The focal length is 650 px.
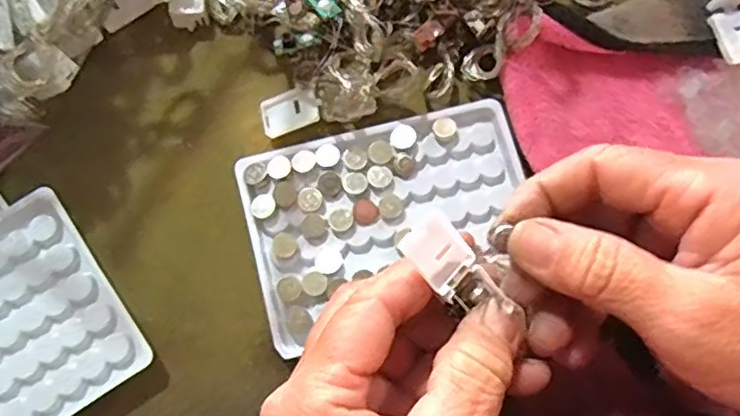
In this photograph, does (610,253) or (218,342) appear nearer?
(610,253)

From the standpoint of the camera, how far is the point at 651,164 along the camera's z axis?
0.221 meters

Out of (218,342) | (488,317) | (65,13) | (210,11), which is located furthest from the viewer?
(210,11)

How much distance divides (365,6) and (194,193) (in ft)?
0.386

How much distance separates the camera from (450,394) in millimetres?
205

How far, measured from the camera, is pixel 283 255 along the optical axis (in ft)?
0.965

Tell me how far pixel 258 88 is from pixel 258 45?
22 mm

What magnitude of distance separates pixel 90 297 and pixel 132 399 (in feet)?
0.158

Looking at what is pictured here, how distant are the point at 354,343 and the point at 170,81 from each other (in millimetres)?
176

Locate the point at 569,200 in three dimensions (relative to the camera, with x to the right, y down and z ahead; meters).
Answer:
(0.071, -0.003, 0.231)

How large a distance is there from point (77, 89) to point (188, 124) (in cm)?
5.5

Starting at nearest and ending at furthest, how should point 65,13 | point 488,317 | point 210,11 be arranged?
point 488,317 < point 65,13 < point 210,11

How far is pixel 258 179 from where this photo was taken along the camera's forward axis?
301 mm

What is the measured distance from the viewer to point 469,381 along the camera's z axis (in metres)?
0.206

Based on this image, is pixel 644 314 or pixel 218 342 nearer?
pixel 644 314

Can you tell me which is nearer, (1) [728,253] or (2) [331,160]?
(1) [728,253]

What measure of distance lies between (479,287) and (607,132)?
0.123 meters

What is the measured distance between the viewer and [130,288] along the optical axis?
29.5 centimetres

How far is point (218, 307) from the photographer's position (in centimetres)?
29.6

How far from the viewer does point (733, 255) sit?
0.203 metres

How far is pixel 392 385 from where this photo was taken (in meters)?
0.251

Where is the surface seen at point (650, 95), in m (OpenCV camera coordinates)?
(0.138, -0.055, 0.319)

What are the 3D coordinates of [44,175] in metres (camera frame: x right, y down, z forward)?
(-0.152, -0.015, 0.304)
